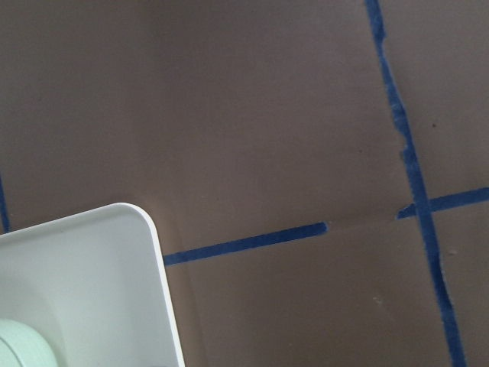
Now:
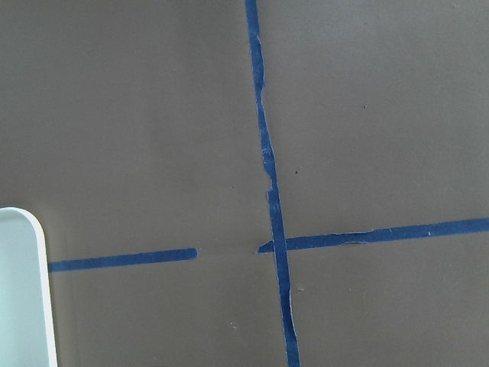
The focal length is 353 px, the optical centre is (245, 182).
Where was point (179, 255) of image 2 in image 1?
[307, 231]
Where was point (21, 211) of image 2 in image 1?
[128, 205]
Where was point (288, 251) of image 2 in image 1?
[433, 213]
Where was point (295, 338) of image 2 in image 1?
[451, 306]
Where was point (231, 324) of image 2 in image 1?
[375, 298]
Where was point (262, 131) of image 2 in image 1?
[388, 86]
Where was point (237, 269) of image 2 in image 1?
[375, 239]
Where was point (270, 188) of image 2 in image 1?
[405, 147]
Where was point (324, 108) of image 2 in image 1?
[459, 51]
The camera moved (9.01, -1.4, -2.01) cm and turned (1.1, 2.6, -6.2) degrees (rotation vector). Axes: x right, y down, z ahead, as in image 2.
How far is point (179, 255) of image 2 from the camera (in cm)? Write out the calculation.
Match in image 1: (307, 231)
Lens distortion: small
With the camera's turn undone = (307, 231) rotated by (-1.1, -2.6, 6.2) degrees = (285, 243)
Parallax in x = 285 - 179 = 106 px
Pixels from centre = 285 - 245 = 40 px
Depth = (focal length * move right - pixels from centre * move ahead) / parallax = (353 * 9.01 - 40 * (-2.01)) / 106 = (3180.53 - (-80.4)) / 106 = 3260.93 / 106 = 30.8 cm
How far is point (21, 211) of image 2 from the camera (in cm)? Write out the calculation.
Match in image 1: (128, 205)
Lens distortion: small
With the camera's turn undone = (128, 205) rotated by (-1.1, -2.6, 6.2) degrees = (108, 198)
Parallax in x = 108 - 21 = 87 px
Pixels from centre = 108 - 245 = -137 px
Depth = (focal length * move right - pixels from centre * move ahead) / parallax = (353 * 9.01 - (-137) * (-2.01)) / 87 = (3180.53 - 275.37) / 87 = 2905.16 / 87 = 33.4 cm
